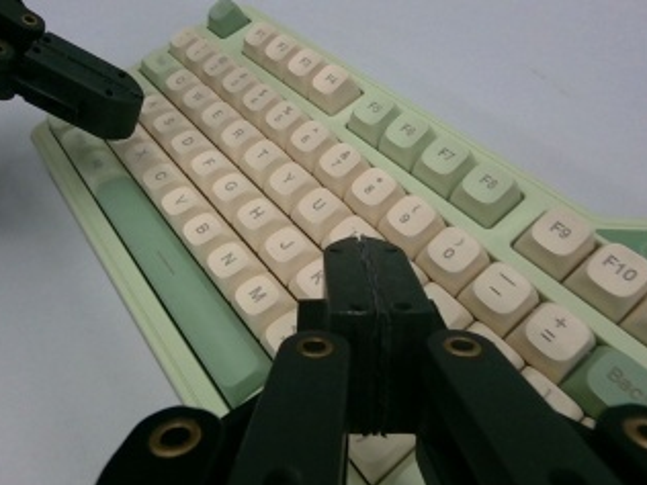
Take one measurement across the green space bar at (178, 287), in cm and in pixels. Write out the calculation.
True size ≈ 1.7 cm
Endpoints: (159, 300), (201, 273)
Size in pixels = √((201 − 159)² + (300 − 273)²) = 50 px
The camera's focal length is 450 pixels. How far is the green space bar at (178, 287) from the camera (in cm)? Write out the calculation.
Depth = focal length × true size / size in pixels = 450 × 1.7 / 50 = 15.3 cm
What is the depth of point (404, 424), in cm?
7.5
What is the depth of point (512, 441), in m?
0.05
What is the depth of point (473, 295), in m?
0.14
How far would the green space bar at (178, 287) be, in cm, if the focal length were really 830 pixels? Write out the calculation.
Depth = focal length × true size / size in pixels = 830 × 1.7 / 50 = 28.2 cm
